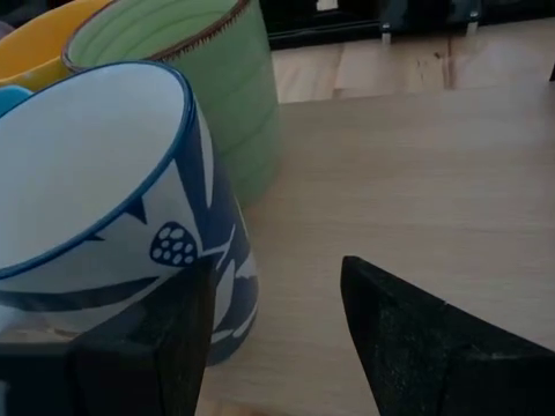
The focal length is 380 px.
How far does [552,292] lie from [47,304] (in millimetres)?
170

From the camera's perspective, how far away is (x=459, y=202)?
0.602ft

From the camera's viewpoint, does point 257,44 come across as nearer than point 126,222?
No

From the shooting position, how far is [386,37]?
53.8 centimetres

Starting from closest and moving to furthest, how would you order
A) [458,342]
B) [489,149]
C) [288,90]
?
[458,342]
[489,149]
[288,90]

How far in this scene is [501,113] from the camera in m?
0.214

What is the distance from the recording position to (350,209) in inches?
7.67

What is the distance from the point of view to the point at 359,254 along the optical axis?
6.97 inches

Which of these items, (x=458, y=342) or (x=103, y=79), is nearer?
(x=458, y=342)

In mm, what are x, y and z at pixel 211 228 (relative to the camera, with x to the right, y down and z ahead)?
(-17, 5, 97)

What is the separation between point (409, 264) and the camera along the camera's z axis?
169 mm

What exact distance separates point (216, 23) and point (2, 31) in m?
0.176

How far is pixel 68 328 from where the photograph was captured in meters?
0.090

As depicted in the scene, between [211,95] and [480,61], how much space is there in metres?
0.434

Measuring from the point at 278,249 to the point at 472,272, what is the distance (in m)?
0.086

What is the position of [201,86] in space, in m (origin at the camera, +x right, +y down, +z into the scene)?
(-0.031, -0.049, 0.150)

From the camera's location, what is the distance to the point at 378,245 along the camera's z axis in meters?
0.178

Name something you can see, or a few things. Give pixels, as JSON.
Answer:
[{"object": "patterned mug", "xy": [88, 208]}]
